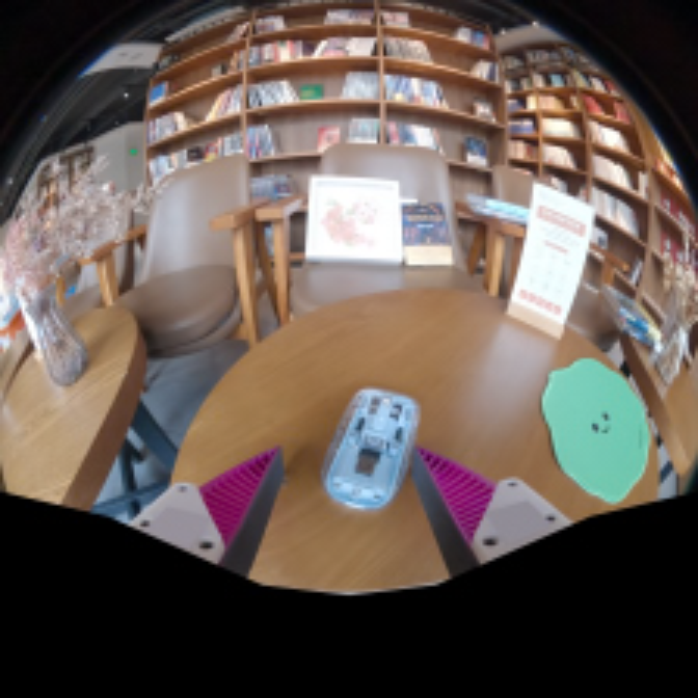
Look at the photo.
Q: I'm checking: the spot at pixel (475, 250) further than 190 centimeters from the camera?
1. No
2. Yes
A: 1
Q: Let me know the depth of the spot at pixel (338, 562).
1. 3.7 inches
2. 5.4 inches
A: 2
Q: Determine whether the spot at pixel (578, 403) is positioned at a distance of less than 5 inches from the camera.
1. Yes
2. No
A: 2
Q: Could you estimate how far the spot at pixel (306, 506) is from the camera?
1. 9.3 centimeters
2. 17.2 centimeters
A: 2
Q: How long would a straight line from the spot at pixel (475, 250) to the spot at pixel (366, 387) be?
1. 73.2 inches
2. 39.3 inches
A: 2
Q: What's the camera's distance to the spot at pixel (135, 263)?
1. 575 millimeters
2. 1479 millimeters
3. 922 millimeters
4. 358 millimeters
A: 3
